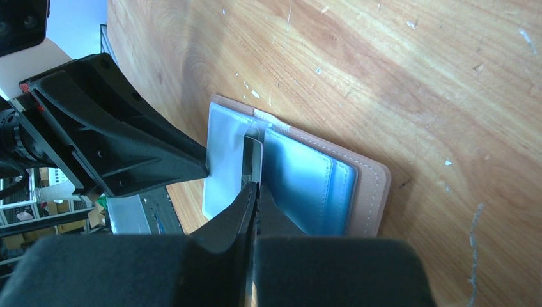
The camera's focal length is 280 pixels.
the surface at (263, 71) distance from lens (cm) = 17
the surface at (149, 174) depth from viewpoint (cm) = 21
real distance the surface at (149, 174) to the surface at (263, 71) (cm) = 12
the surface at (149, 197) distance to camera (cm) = 42
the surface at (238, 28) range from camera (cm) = 18
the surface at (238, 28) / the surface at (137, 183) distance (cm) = 14
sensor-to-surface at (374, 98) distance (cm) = 11
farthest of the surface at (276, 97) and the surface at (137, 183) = surface at (137, 183)
